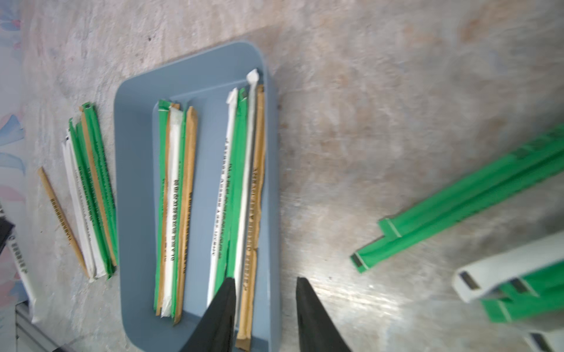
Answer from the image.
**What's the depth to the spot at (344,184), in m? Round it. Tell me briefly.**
The distance between the lens and the spot at (344,184) is 0.16 m.

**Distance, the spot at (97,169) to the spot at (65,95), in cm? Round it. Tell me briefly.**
Going straight from the spot at (97,169) to the spot at (65,95) covers 17 cm.

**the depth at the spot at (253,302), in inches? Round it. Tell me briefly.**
Looking through the camera, the spot at (253,302) is about 8 in away.

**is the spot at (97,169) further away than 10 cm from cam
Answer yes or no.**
Yes

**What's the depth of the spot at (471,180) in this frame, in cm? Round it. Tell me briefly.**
The camera is separated from the spot at (471,180) by 12 cm.

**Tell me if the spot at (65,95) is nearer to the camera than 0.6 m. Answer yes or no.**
Yes

